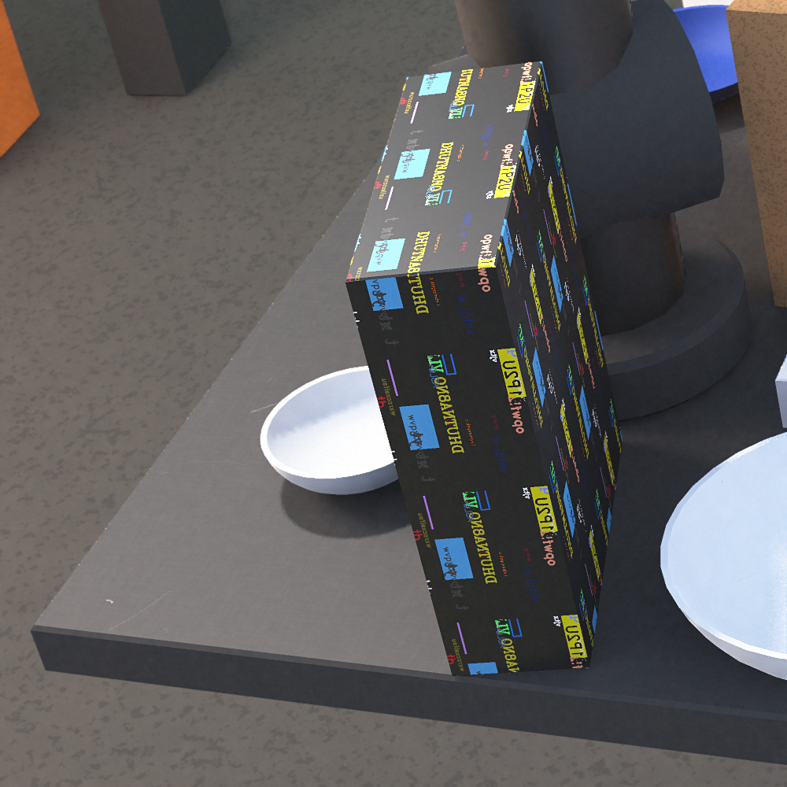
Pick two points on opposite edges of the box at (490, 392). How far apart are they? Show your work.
Physical size ~ 26.7 cm
Endpoints: (423, 75), (549, 669)
Size in pixels = sqrt((549 - 423)**2 + (669 - 75)**2) = 607 px
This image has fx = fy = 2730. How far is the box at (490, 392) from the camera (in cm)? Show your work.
Depth = focal length * physical size / size in pixels = 2730 * 26.7 / 607 = 120.1 cm
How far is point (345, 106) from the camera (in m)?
3.429
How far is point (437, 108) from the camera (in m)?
1.183
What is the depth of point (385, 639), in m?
1.232
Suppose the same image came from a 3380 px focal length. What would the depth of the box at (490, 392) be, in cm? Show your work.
Depth = focal length * physical size / size in pixels = 3380 * 26.7 / 607 = 148.7 cm
